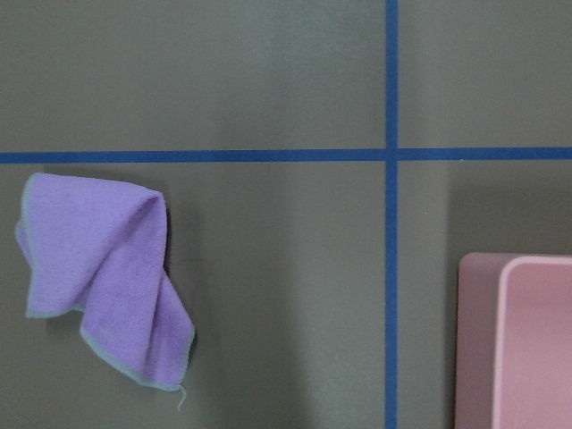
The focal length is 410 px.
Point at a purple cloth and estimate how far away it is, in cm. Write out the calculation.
Position in the image: (92, 234)
Edges: (97, 353), (116, 181)
Apparent span = sqrt((116 - 97)**2 + (353 - 181)**2) = 173 px
Physical span ~ 13.8 cm
Distance = focal length * physical span / apparent span = 410 * 13.8 / 173 = 32.7 cm
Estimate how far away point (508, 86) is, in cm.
33.7
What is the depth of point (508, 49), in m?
0.337
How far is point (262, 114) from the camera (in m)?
0.355
